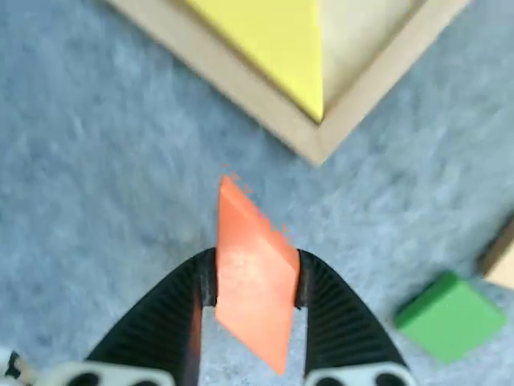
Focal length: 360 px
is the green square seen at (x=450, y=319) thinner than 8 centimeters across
yes
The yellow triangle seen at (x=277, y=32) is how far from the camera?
11.1 centimeters
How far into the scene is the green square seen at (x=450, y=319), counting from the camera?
15.7 centimeters
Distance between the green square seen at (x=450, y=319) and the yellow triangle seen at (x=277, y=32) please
13.6 centimeters
